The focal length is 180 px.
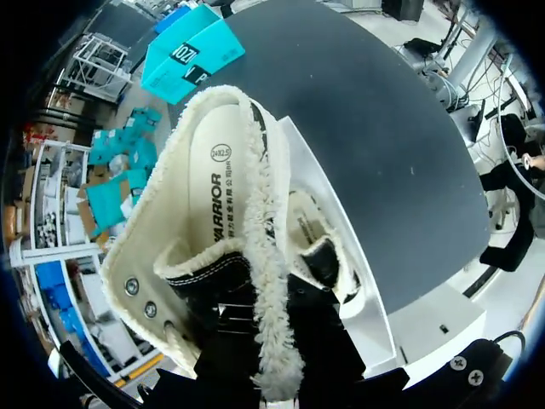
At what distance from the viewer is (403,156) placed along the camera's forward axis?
0.280 m

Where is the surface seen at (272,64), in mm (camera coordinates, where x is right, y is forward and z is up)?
(-15, 357, 379)

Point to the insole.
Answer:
(223,182)

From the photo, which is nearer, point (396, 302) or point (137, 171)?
point (396, 302)

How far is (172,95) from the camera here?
0.396m

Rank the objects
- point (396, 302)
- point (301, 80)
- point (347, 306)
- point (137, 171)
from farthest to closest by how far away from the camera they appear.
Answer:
point (137, 171) > point (301, 80) > point (396, 302) > point (347, 306)

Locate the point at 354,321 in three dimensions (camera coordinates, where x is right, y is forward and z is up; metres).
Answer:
(0.158, 0.293, -0.230)

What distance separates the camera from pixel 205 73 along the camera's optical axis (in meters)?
0.388

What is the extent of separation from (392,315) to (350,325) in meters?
0.100

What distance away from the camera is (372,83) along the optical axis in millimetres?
290

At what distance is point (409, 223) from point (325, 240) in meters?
0.187

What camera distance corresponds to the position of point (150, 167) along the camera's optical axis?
4.368 feet

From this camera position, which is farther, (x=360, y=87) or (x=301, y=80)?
(x=301, y=80)

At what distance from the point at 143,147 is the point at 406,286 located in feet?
6.810

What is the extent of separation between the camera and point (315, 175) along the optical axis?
1.073 feet

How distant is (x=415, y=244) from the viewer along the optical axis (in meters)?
0.272

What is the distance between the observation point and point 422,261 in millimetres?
266

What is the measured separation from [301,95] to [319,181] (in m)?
0.201
